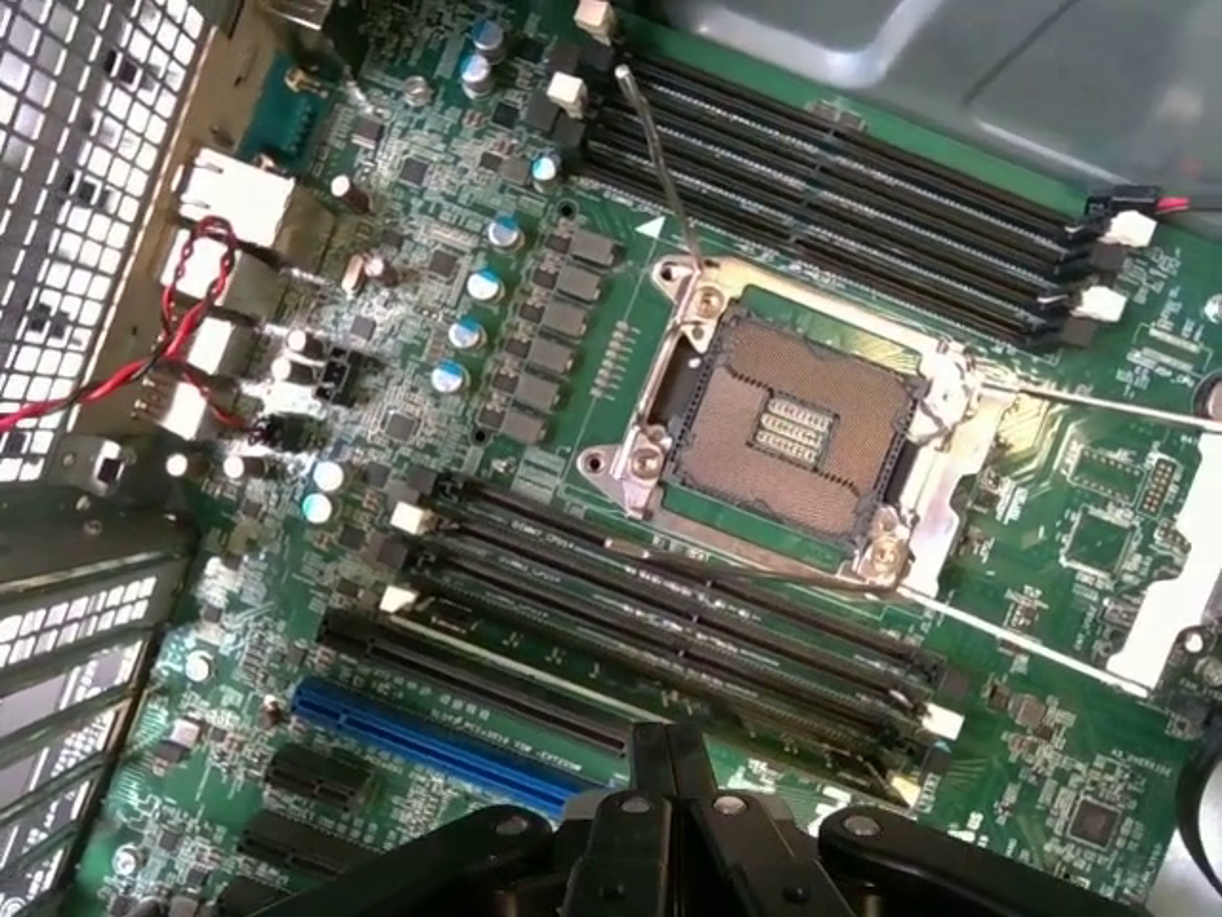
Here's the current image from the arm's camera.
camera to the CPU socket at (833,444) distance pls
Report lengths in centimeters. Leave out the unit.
20.7
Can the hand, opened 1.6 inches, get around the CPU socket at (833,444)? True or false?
False.
